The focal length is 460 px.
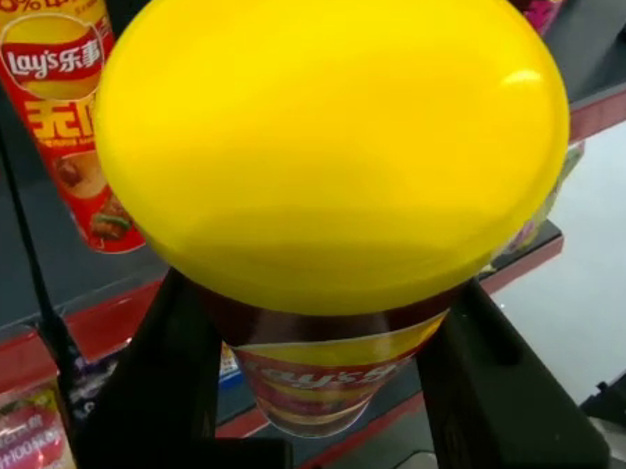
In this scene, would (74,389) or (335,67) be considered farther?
(74,389)

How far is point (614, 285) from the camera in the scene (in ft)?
5.022

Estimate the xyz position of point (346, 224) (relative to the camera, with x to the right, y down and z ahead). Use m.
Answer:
(0.004, -0.001, 0.056)

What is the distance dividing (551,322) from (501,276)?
0.655 m

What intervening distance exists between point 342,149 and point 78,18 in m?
0.211

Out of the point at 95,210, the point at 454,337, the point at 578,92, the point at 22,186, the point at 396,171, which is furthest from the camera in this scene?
the point at 578,92

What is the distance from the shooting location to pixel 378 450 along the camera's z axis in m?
1.052

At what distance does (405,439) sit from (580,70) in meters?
0.862

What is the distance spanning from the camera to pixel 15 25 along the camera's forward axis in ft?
0.663

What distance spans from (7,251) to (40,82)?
16.6 cm

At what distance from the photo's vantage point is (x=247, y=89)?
0.205 feet

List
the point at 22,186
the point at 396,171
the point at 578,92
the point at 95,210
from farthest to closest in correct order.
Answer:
1. the point at 578,92
2. the point at 22,186
3. the point at 95,210
4. the point at 396,171

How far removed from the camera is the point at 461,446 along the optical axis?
78mm

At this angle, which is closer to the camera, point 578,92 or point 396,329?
point 396,329

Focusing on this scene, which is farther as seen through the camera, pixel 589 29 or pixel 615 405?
pixel 589 29

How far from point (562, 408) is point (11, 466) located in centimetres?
71.3

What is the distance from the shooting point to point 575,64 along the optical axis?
0.553 meters

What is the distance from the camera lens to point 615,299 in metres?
1.501

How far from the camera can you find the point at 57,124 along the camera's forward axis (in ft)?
0.807

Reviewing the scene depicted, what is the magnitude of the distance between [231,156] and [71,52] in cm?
21.0

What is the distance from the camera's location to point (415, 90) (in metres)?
0.063

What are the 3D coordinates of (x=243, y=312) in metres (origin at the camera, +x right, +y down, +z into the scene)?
(-0.010, 0.011, 0.062)

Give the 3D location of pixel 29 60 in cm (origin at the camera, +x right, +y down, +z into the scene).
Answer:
(-14.1, -8.7, 21.6)
